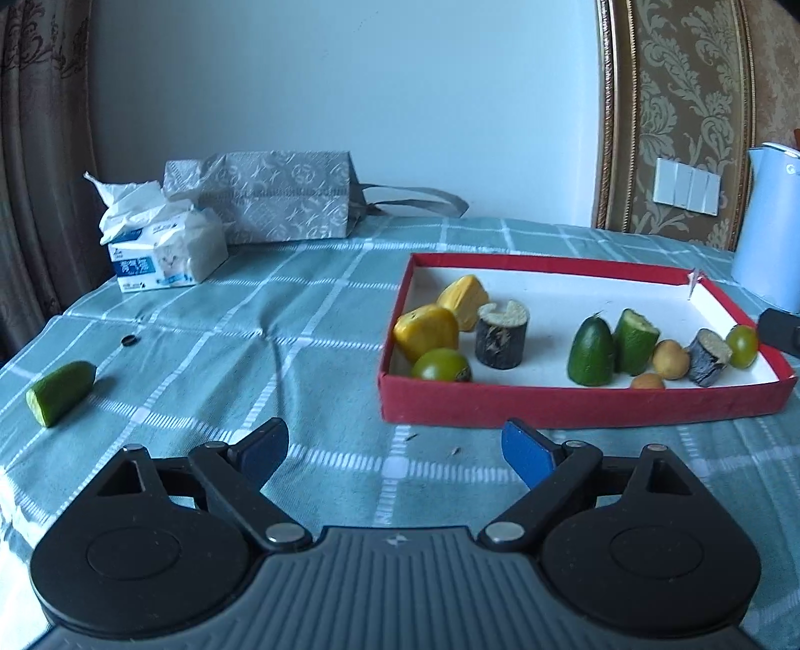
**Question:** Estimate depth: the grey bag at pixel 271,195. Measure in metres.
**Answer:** 0.465

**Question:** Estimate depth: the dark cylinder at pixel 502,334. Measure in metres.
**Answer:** 0.227

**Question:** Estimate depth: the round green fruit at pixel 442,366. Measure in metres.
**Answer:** 0.197

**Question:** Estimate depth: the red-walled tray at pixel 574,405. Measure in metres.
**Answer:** 0.179

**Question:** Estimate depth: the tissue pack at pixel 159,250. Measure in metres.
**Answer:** 0.355

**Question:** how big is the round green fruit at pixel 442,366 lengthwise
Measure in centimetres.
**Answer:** 3.0

